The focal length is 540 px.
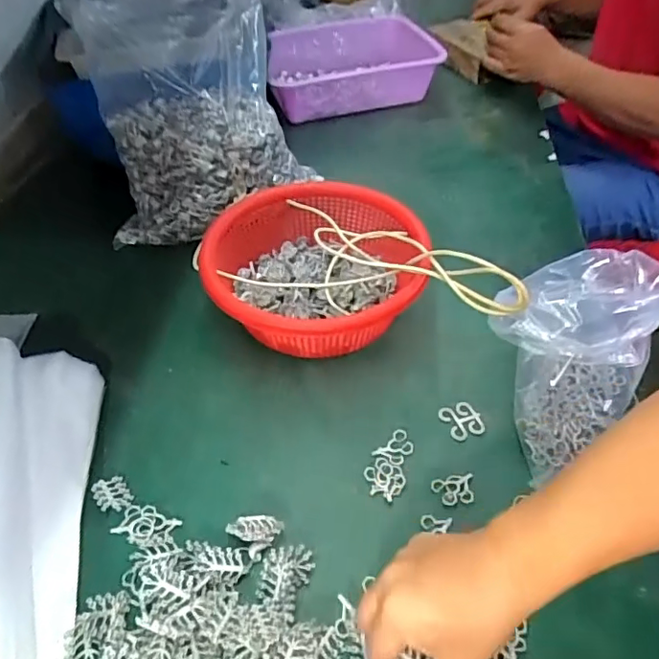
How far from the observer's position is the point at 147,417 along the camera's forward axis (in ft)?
1.685

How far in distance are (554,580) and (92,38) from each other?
0.652 m

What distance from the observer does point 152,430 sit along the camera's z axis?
50.5 centimetres

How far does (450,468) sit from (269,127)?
443 mm

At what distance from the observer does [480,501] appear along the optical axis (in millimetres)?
445

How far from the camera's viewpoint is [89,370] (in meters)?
0.535

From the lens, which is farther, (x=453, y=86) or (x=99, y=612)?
(x=453, y=86)

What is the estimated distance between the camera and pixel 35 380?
0.492 m

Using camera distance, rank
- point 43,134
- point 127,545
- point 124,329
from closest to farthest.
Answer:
point 127,545 < point 124,329 < point 43,134

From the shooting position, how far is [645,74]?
2.589ft

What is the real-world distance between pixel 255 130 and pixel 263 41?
9.25 inches

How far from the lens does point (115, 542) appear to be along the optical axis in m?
0.430

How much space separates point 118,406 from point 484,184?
542 mm

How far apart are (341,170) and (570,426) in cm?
46.5

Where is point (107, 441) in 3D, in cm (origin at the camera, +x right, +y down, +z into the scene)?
(-20.1, 10.1, 49.2)

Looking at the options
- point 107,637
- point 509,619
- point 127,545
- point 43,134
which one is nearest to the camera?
point 509,619

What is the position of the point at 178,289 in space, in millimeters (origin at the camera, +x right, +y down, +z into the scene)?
(-178, -47, 639)

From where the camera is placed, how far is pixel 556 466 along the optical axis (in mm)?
463

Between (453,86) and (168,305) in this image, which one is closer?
(168,305)

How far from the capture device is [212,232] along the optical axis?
54.1 cm

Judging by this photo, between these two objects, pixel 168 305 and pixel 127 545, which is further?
pixel 168 305

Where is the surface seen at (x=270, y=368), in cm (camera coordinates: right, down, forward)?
(-5.9, 3.9, 54.4)
